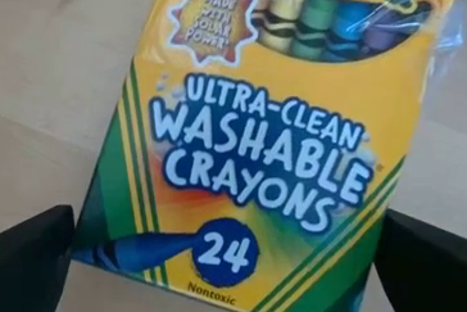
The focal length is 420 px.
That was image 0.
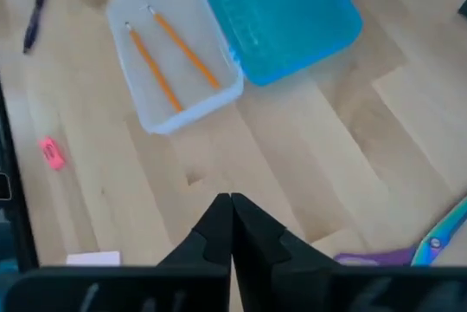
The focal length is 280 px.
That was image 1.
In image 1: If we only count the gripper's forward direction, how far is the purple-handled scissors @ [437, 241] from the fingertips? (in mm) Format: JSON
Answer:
{"answer_mm": 108}
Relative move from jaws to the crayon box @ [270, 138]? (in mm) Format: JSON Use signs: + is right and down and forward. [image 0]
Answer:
{"right_mm": 10, "down_mm": -26, "forward_mm": -1}
